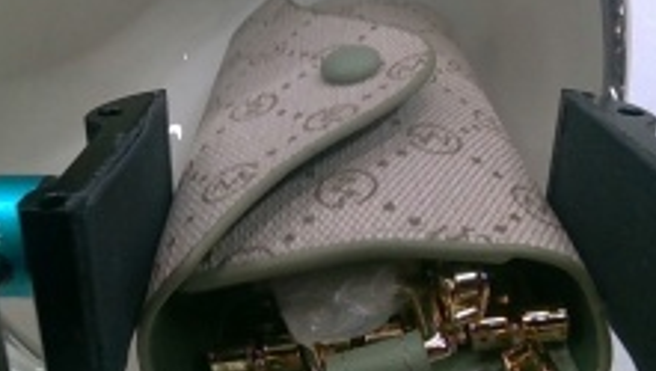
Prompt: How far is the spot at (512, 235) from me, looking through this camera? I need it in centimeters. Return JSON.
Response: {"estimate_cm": 7}

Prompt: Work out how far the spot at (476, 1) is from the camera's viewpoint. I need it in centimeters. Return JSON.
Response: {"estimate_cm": 13}

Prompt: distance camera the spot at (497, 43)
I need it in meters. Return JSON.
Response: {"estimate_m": 0.13}

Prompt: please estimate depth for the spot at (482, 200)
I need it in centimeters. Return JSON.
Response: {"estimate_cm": 8}

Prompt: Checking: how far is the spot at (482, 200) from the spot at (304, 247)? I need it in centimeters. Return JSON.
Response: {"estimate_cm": 2}

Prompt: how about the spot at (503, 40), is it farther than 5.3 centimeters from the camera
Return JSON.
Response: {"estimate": true}

